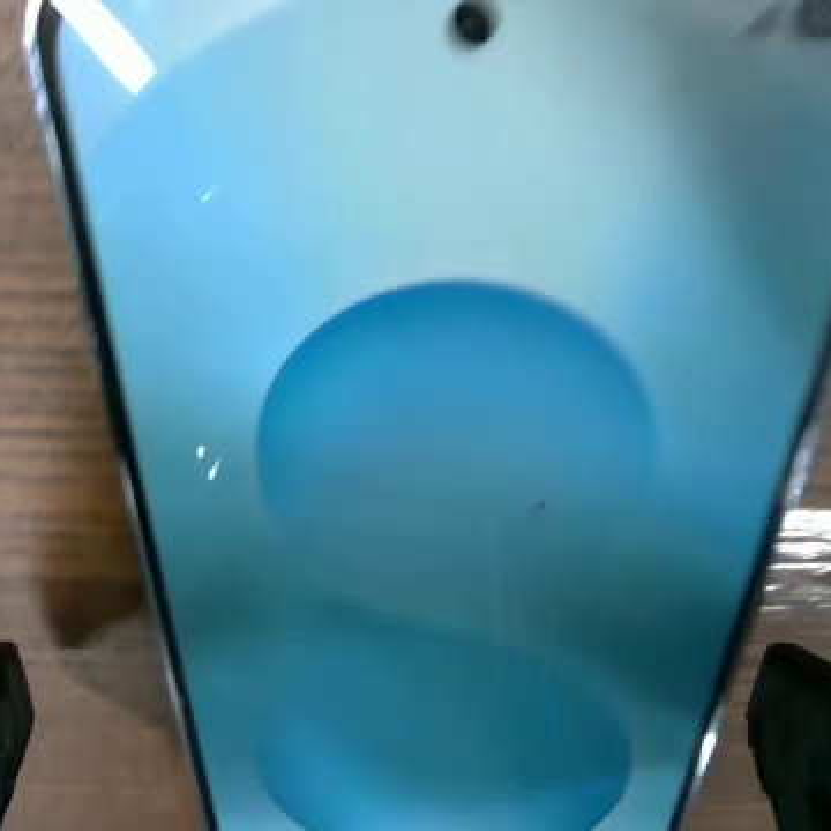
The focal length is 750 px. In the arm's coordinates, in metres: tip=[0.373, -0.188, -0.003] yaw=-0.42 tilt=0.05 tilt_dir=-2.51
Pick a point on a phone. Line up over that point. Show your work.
Phone: at (481, 229)
Where the gripper would land: (390, 682)
Offset right in the image ≈ 0.008 m
Offset up in the image ≈ 0.059 m
Image right, in the arm's axes = (cos(yaw), sin(yaw)) = (cos(-0.42), sin(-0.42)) = (0.913, -0.408)
Image up, in the arm's axes = (-sin(yaw), cos(yaw)) = (0.408, 0.913)
Move = offset right × image right + offset up × image up = 0.008 × (0.913, -0.408) + 0.059 × (0.408, 0.913) = (0.031, 0.051) m
Goal = tip + move = (0.373, -0.188) + (0.031, 0.051) = (0.404, -0.137) m
Distance to move = √(0.031² + 0.051²) = 0.060 m
Lined up already (within 0.02 m)? 0.060 ≥ 0.02, so no
